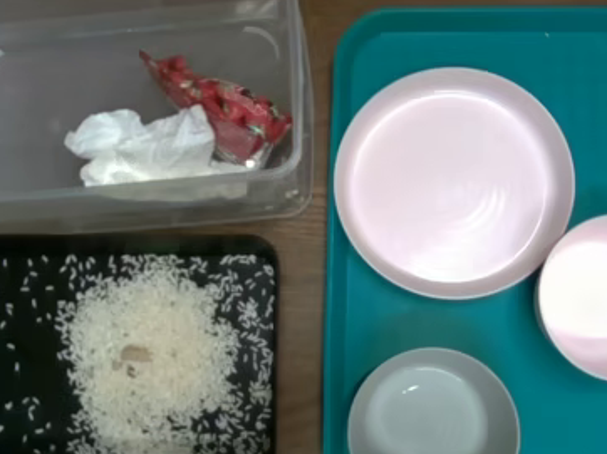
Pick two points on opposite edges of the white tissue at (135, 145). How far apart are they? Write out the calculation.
True size: about 11.3 cm
Edge pixels: (73, 152), (213, 137)
Size in pixels = sqrt((213 - 73)^2 + (152 - 137)^2) = 141 px
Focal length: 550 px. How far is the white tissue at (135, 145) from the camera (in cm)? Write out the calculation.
Distance = focal length * true size / size in pixels = 550 * 11.3 / 141 = 44.1 cm
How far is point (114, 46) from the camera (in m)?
0.466
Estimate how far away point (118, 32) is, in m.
0.467
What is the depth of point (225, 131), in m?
0.414
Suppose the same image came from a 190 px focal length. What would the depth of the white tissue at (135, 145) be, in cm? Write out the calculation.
Distance = focal length * true size / size in pixels = 190 * 11.3 / 141 = 15.2 cm
